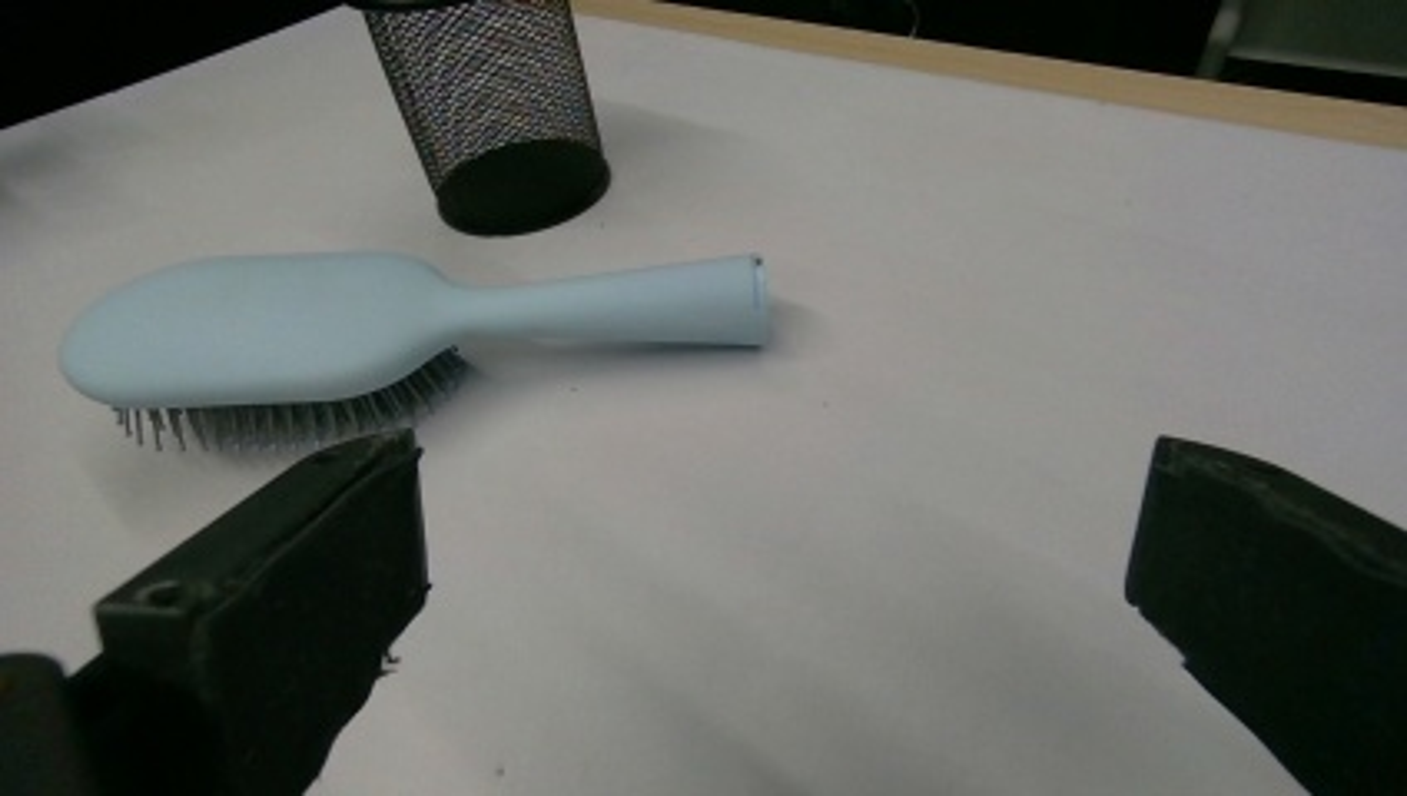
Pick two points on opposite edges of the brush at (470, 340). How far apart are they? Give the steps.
True span ~ 21.7 cm
Endpoints: (61, 363), (766, 324)
Span in the image = sqrt((766 - 61)**2 + (363 - 324)**2) = 706 px
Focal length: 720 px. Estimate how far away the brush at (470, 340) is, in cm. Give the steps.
Depth = focal length * true span / span in the image = 720 * 21.7 / 706 = 22.1 cm
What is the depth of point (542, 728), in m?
0.167
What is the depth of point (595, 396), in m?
0.243
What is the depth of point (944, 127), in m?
0.348
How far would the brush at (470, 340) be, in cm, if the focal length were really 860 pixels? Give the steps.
Depth = focal length * true span / span in the image = 860 * 21.7 / 706 = 26.4 cm
